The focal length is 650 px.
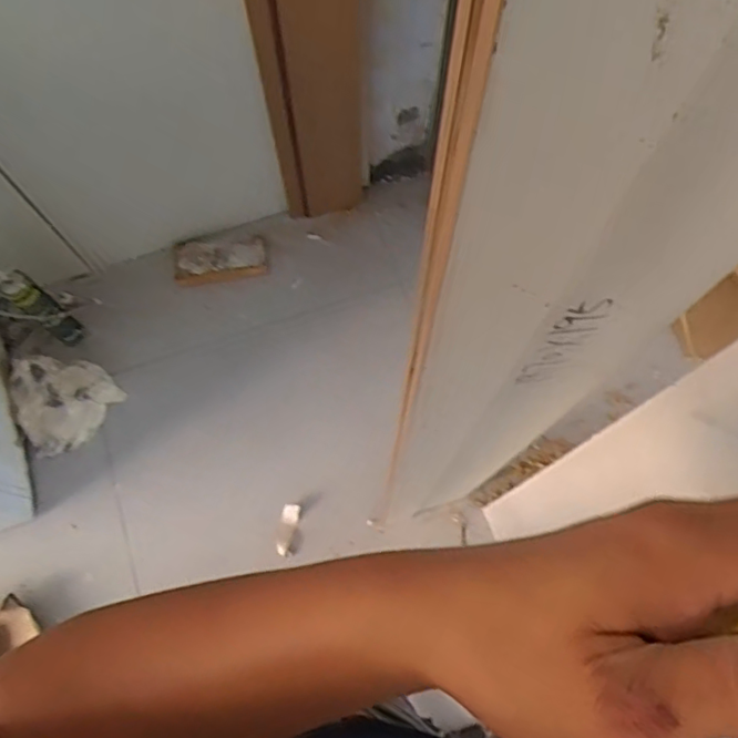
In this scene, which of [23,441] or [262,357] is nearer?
[23,441]

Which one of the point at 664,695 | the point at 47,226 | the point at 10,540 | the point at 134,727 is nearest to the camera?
the point at 664,695

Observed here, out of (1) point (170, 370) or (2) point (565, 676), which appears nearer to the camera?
(2) point (565, 676)

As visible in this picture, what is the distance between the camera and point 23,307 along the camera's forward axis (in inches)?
47.40

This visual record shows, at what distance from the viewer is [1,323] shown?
1326 mm

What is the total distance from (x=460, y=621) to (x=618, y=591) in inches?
1.89

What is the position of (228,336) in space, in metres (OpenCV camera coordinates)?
(-0.332, -0.077, 1.540)

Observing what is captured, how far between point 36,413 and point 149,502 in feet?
0.959

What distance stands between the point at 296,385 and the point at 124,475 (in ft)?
1.396

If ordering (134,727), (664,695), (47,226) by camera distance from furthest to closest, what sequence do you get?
(47,226) → (134,727) → (664,695)

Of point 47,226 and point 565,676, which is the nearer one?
point 565,676

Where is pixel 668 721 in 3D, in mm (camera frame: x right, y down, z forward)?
(75, 88, 162)

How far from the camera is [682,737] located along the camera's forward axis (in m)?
0.161

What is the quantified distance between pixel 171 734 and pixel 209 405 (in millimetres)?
1261

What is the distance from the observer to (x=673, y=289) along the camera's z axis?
15.19 inches

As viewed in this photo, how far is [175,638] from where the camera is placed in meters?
0.268

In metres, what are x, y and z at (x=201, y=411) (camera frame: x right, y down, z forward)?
(-0.386, 0.098, 1.496)

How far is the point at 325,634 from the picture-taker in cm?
22.5

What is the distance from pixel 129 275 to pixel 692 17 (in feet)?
4.754

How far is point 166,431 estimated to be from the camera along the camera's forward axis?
4.791 feet

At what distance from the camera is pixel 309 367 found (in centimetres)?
154.2

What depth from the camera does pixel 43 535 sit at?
1.294 m

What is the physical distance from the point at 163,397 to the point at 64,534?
345 millimetres
